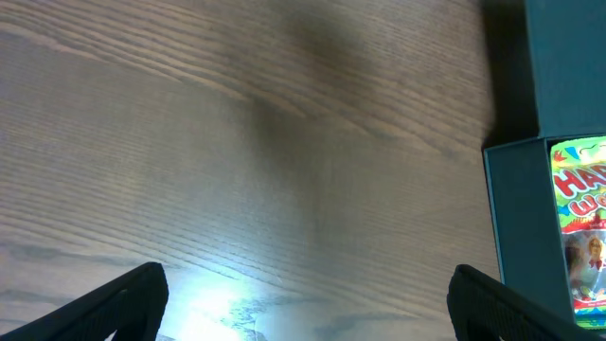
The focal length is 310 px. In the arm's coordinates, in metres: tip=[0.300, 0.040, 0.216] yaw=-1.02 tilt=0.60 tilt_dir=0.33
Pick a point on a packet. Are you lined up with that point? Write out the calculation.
Packet: pixel (578, 154)
Going straight down, the gripper lands at: (270, 231)
Offset right in the picture: about 0.315 m
Offset up in the picture: about 0.083 m
Picture right, in the arm's axes = (cos(yaw), sin(yaw)) = (cos(-1.02), sin(-1.02)) = (0.523, -0.852)
Picture up, in the arm's axes = (-sin(yaw), cos(yaw)) = (0.852, 0.523)
Move = offset right * picture right + offset up * picture up = 0.315 * (0.523, -0.852) + 0.083 * (0.852, 0.523) = (0.235, -0.225) m
Goal = tip + move = (0.300, 0.040) + (0.235, -0.225) = (0.535, -0.185) m
Distance to move = sqrt(0.235^2 + (-0.225)^2) = 0.325 m
Lined up (within 0.02 m)? 0.325 >= 0.02, so no
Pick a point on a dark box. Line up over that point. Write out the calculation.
Dark box: pixel (547, 44)
Going straight down, the gripper lands at: (270, 231)
Offset right in the picture: about 0.258 m
Offset up in the picture: about 0.184 m
Picture right, in the arm's axes = (cos(yaw), sin(yaw)) = (cos(-1.02), sin(-1.02)) = (0.523, -0.852)
Picture up, in the arm's axes = (-sin(yaw), cos(yaw)) = (0.852, 0.523)
Move = offset right * picture right + offset up * picture up = 0.258 * (0.523, -0.852) + 0.184 * (0.852, 0.523) = (0.292, -0.124) m
Goal = tip + move = (0.300, 0.040) + (0.292, -0.124) = (0.592, -0.084) m
Distance to move = sqrt(0.292^2 + (-0.124)^2) = 0.317 m
Already lined up (within 0.02 m)? 0.317 >= 0.02, so no
